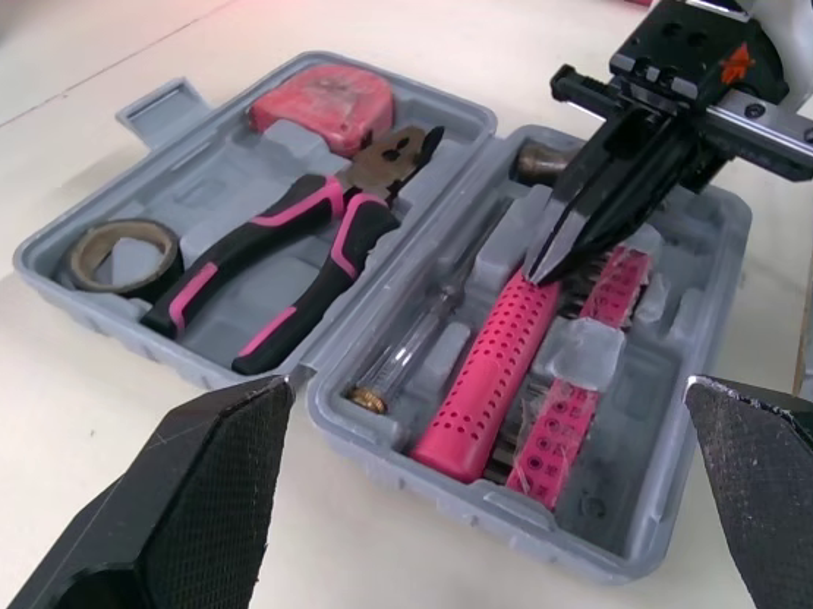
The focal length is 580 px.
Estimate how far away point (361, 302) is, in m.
0.216
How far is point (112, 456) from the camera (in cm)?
18.6
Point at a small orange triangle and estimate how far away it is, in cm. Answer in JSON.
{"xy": [733, 60], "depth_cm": 18.3}
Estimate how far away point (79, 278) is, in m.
0.216
